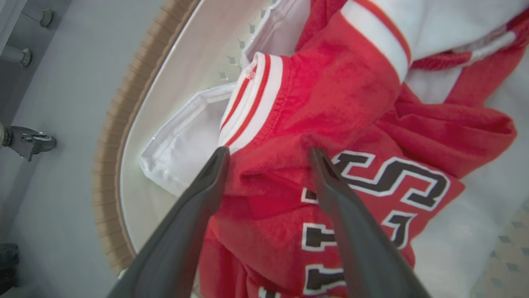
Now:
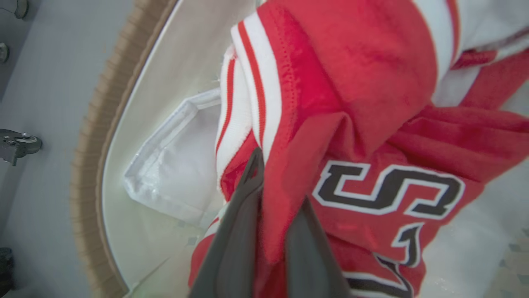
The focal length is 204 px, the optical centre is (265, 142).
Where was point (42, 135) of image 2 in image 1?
[57, 135]
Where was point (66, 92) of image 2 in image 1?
[83, 95]
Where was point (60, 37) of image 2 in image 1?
[79, 44]
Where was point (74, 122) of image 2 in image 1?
[88, 123]
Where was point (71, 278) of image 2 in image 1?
[75, 276]
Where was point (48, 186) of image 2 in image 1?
[59, 184]
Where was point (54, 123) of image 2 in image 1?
[69, 124]
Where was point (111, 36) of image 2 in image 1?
[128, 44]
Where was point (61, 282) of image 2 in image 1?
[66, 281]
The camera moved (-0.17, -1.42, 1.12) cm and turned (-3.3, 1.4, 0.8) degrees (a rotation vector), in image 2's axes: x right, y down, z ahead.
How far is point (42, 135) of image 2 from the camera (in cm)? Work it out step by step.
In image 1: (57, 135)
Lens distortion: too large to triangulate
Depth by eye ≈ 33.5 cm
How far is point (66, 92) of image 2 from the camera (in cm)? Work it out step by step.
In image 1: (83, 95)
Lens distortion: too large to triangulate
Depth by eye ≈ 31.8 cm
